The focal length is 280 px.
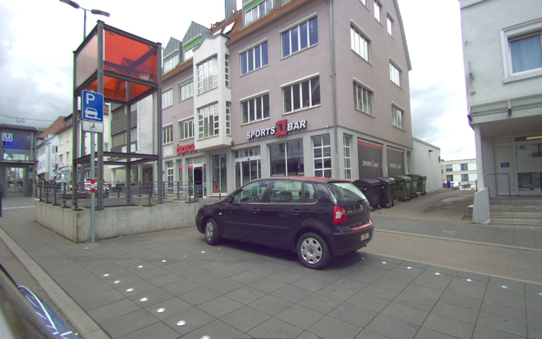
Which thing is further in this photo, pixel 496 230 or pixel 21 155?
pixel 21 155

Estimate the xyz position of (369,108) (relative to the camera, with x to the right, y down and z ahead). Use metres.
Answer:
(5.92, -3.41, 16.31)

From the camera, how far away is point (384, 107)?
17677 mm

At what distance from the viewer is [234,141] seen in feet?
58.1

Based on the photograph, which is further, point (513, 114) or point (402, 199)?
point (402, 199)

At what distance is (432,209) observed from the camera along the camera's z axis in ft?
42.0

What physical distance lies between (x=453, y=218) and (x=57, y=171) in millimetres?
54238

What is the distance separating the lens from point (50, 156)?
179 feet

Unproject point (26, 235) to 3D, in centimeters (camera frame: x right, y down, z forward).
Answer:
(-593, 161, 696)

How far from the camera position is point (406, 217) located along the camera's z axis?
35.5ft

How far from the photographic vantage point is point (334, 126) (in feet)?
42.9

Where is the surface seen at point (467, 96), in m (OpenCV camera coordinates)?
(6.89, -2.41, 9.69)

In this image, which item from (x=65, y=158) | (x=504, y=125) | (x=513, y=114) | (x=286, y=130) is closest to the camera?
(x=513, y=114)

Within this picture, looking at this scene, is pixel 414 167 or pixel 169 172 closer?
pixel 414 167

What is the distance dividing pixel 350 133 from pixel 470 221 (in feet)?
20.2

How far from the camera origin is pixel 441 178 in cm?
2891

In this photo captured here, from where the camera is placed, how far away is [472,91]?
960 cm

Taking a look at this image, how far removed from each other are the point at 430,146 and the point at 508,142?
588 inches

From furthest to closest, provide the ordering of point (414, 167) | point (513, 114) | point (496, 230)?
point (414, 167)
point (513, 114)
point (496, 230)

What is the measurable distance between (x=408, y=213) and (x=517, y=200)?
3.48 m

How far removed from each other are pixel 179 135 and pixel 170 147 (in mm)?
1459

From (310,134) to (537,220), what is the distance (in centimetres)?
874

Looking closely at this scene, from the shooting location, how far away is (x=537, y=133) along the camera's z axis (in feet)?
37.9
